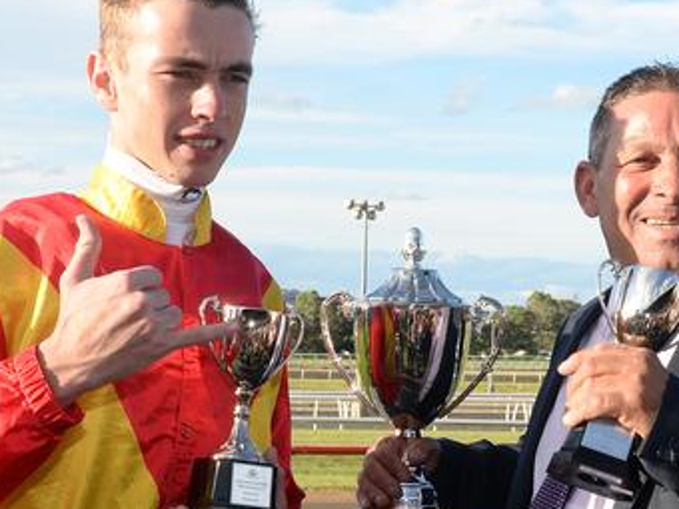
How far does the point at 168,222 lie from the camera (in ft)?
9.18

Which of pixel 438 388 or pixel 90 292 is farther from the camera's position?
pixel 438 388

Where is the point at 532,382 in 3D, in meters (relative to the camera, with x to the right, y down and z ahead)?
(6.59, 4.38, 50.09)

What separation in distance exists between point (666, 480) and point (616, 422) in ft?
0.42

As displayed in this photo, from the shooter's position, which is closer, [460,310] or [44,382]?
[44,382]

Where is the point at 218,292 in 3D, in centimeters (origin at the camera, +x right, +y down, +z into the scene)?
(-23, 7, 285)

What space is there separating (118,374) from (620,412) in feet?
2.64

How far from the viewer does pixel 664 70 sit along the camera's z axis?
2951 mm

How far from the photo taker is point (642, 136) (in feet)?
9.48

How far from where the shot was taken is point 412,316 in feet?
10.0

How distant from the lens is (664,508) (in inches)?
106

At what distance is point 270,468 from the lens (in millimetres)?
2562

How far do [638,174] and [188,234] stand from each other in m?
0.89

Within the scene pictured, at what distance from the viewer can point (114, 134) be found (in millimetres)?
2787

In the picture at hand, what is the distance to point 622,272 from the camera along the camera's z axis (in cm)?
261

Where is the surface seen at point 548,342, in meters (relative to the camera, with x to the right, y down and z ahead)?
(0.78, 0.33, 5.51)

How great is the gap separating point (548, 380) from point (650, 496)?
1.85 feet

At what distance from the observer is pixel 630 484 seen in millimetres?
2404

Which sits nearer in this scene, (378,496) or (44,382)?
(44,382)

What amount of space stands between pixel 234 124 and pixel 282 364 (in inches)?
17.8

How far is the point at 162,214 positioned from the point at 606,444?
94cm
